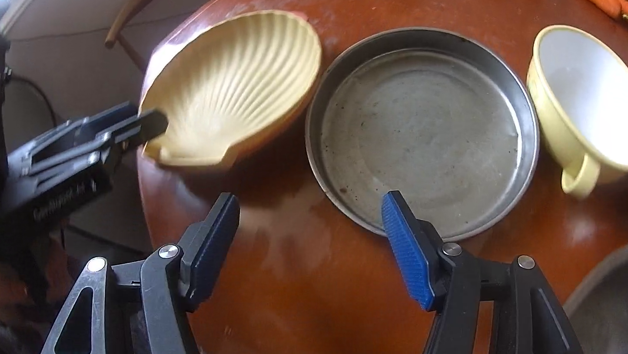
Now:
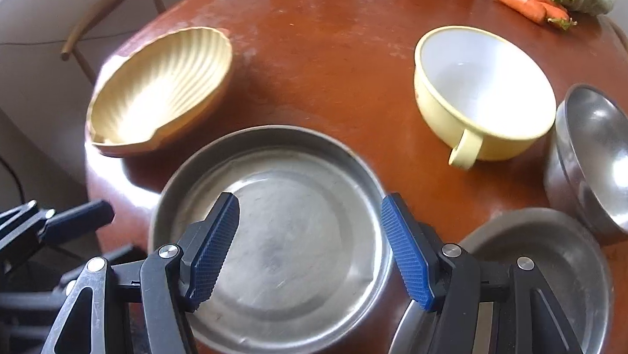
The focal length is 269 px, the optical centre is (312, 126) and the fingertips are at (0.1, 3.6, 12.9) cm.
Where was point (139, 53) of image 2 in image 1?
[195, 42]
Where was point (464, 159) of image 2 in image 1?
[583, 188]
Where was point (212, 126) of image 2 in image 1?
[297, 129]
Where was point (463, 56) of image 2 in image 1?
[568, 60]
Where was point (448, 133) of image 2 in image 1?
[565, 155]
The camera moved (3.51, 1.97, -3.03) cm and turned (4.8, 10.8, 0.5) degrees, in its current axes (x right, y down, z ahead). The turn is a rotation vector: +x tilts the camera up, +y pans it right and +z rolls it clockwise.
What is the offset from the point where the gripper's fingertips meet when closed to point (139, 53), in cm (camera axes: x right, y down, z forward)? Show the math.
Match in image 1: (195, 42)
Lens distortion: too large to triangulate
Depth ≈ 23.4 cm
Right of the camera ≈ -18.4 cm
Down from the camera ≈ -7.7 cm
From the fingertips = (right, down, depth) − fingertips = (-18.4, -7.7, 23.4) − (0.1, 3.6, 12.9) = (-18.5, -11.3, 10.5) cm
If I closed now, would that point be between the fingertips? no
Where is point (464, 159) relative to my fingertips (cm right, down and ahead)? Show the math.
Match in image 1: (583, 188)
Lens distortion: too large to triangulate
Depth ≈ 13.3 cm
Right of the camera ≈ 8.5 cm
Down from the camera ≈ 1.8 cm
From the fingertips = (right, down, depth) − fingertips = (8.5, 1.8, 13.3) − (0.1, 3.6, 12.9) = (8.4, -1.8, 0.4) cm
If I closed now, would that point be between the fingertips? no
